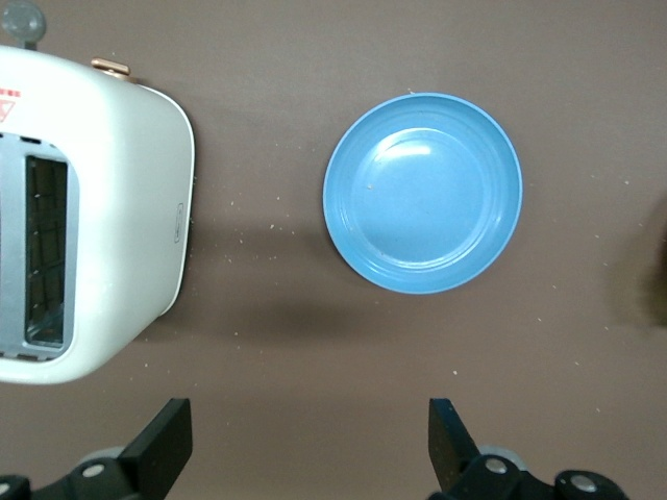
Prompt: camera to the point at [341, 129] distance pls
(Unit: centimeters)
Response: 40 cm or so.

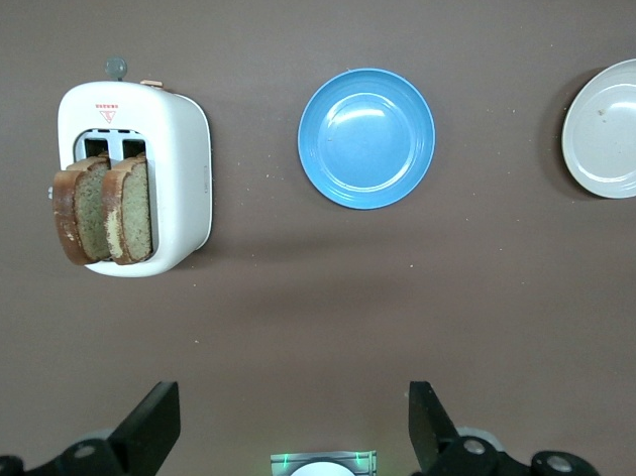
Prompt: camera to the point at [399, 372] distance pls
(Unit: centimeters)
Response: 68 cm or so.

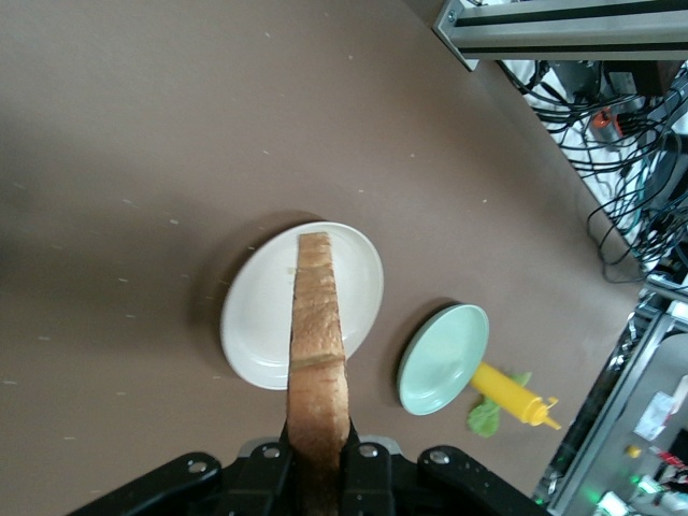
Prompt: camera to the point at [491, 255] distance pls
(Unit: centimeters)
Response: 68 cm or so.

